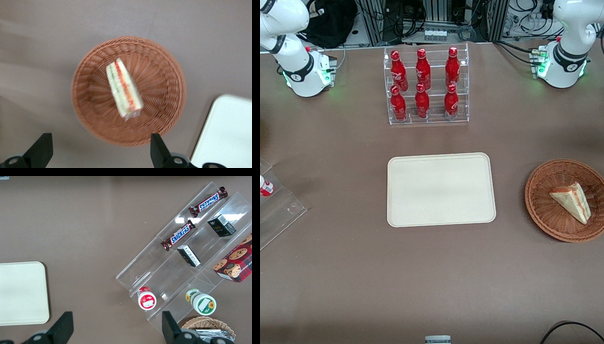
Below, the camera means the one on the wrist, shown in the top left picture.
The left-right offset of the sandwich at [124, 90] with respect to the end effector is 0.034 metres to the right.
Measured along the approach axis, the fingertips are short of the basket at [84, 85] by 0.301 metres.
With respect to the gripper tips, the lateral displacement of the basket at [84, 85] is 0.071 metres to the left.
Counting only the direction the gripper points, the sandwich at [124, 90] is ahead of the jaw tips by 0.220 metres.
